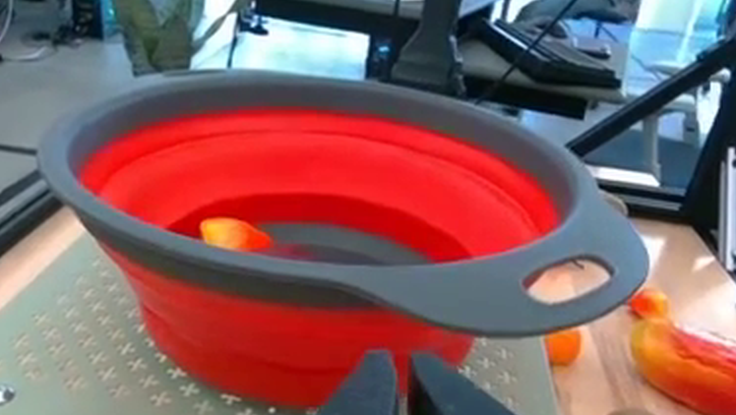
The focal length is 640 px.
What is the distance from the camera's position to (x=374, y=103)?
330 millimetres

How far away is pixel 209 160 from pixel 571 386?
346 millimetres

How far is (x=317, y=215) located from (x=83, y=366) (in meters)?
0.142

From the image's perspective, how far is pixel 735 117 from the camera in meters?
0.776

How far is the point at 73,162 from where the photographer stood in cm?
22.1

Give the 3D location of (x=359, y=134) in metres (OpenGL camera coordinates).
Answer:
(-0.005, 0.037, -0.332)

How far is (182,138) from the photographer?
0.981 ft

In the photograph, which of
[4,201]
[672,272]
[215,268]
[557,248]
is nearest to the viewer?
[215,268]

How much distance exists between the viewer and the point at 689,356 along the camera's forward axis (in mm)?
488

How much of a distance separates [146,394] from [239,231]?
8.8 cm

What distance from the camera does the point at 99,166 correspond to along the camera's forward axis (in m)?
0.248

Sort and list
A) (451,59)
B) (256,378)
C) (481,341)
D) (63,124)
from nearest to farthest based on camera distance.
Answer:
(256,378)
(63,124)
(481,341)
(451,59)

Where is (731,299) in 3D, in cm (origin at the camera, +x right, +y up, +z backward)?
(37.5, -9.6, -66.7)

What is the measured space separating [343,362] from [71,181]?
0.322 feet

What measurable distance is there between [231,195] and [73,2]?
5.285 meters

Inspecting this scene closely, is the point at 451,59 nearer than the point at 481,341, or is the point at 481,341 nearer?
the point at 481,341

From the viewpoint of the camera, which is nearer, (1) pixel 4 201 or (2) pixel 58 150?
(2) pixel 58 150

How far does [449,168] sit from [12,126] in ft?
11.251

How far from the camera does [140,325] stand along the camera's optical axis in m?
0.257

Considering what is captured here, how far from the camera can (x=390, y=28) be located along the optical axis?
4.043 ft

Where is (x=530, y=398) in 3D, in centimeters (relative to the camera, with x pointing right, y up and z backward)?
(6.2, -7.4, -24.3)

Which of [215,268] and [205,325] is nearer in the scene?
[215,268]

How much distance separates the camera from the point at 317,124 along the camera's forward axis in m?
0.332
